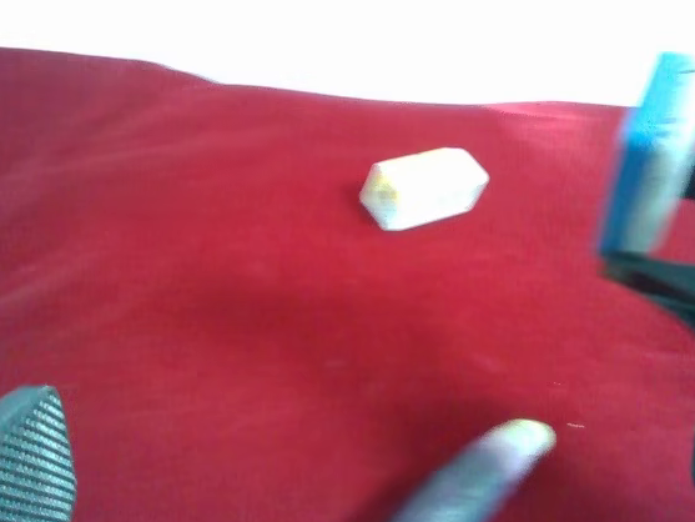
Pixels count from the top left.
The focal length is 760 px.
(1) In three-dimensional space, how far apart are pixel (498, 452) and pixel (683, 141)? Measure in centimeters.
Solution: 21.7 cm
(2) Range to pixel (683, 141)? Measure in centimeters.
Solution: 31.9 cm
(3) Find the depth of pixel (577, 426). Measure in centimeters.
Solution: 52.4 cm
(4) Estimate the true distance between pixel (30, 89) and pixel (577, 426). Measure in centimeters.
Solution: 47.5 cm
(5) depth check: pixel (295, 354) beyond pixel (231, 110)? Write 1 for yes and 0 for no.
Solution: 0
